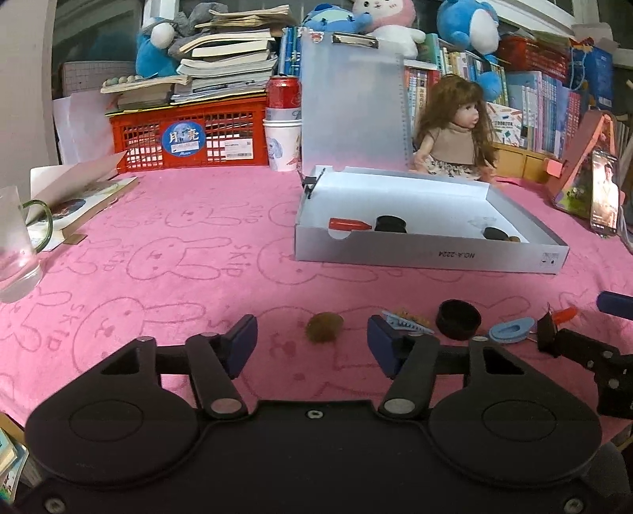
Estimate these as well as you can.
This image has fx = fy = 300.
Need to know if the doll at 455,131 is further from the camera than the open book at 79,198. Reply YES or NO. YES
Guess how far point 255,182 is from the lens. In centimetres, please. About 48.0 cm.
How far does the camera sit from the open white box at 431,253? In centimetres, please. The depth is 25.1 cm.
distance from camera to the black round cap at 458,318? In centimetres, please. Maybe 19.0 cm.
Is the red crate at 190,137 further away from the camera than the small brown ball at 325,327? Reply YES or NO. YES
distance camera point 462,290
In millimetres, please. Roughly 234 mm from the viewpoint.
